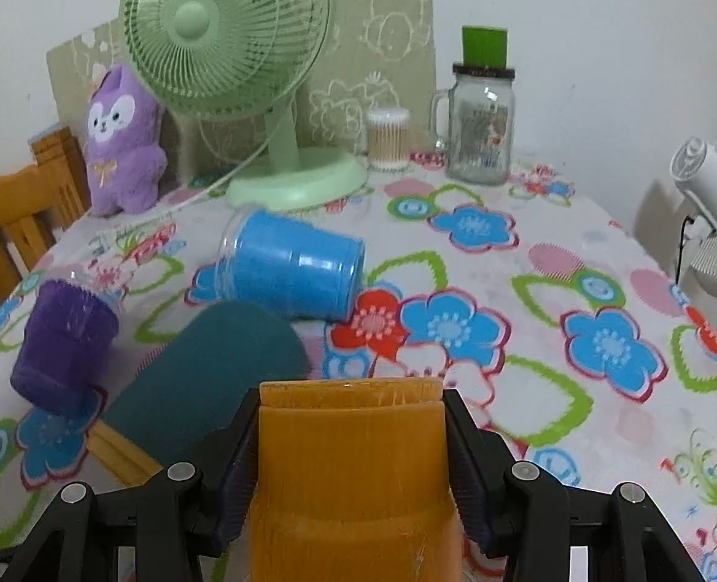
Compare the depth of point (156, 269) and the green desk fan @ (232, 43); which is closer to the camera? green desk fan @ (232, 43)
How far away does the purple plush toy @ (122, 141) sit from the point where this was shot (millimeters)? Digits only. 395
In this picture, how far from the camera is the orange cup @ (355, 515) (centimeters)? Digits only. 7.8
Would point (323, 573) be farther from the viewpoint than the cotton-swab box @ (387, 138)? no
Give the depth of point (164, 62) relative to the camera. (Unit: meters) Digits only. 0.266
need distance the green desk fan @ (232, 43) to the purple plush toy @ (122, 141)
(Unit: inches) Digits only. 9.9
